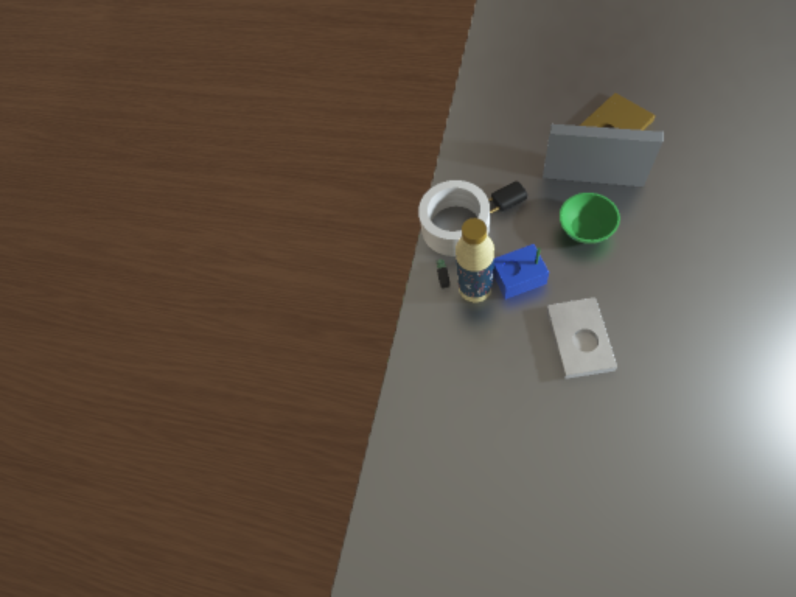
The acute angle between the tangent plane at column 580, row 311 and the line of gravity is 90 degrees.
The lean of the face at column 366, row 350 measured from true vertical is 90 degrees.
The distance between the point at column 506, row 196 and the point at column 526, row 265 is 12.7cm.
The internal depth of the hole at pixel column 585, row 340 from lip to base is 1.1cm.
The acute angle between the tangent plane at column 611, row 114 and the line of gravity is 90 degrees.
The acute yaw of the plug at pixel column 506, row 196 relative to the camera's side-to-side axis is 27 degrees.
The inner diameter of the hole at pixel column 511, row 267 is 2.5cm.
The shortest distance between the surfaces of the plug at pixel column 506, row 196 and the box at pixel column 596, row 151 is 4.2cm.
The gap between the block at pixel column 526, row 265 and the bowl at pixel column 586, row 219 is 5.1cm.
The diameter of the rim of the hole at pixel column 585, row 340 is 3.3cm.
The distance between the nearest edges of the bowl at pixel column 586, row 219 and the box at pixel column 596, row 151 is 4.1cm.
